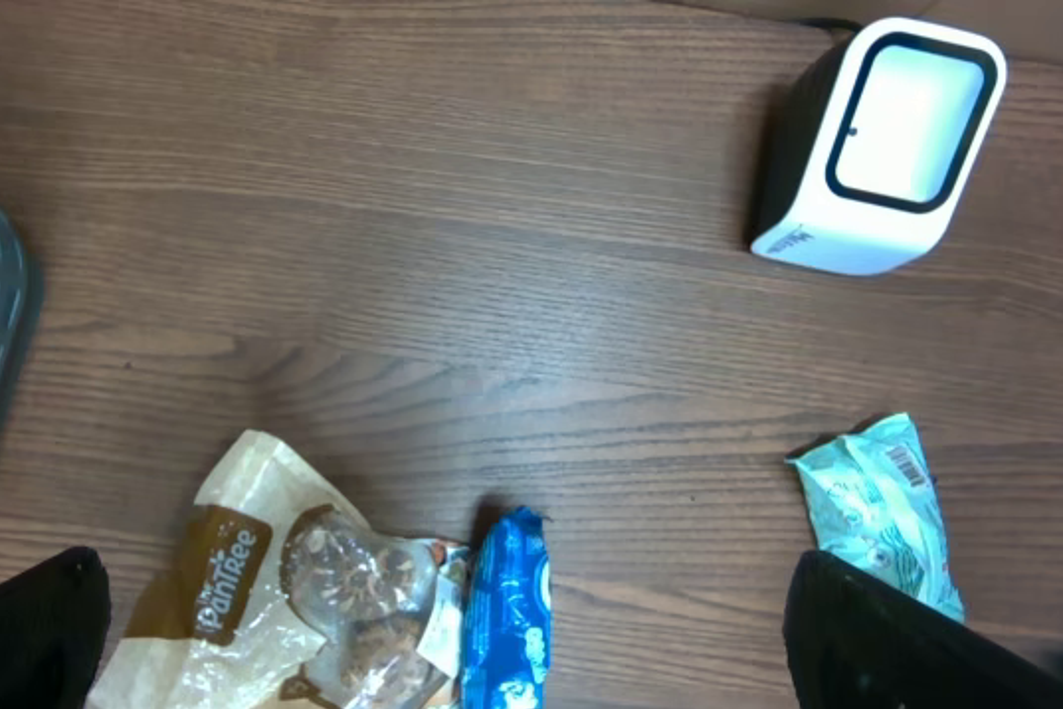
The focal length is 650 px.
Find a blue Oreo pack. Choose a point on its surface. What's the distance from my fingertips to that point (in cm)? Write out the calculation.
Where the fingertips would meet: at (433, 585), depth: about 9.5 cm
Blue Oreo pack: at (507, 610), depth: about 34.9 cm
Forward = object depth - fingertip depth = 34.9 - 9.5 = 25.4 cm
Right of the fingertips: about 3.8 cm
Down from the fingertips: about 10.4 cm
Total distance = sqrt(forward^2 + right^2 + down^2) = sqrt(25.4^2 + 3.8^2 + 10.4^2) = 27.7 cm
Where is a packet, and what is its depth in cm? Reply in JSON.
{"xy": [297, 620], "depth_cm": 34.8}
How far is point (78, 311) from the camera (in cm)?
39.0
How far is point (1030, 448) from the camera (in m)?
0.42
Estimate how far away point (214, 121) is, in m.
0.40
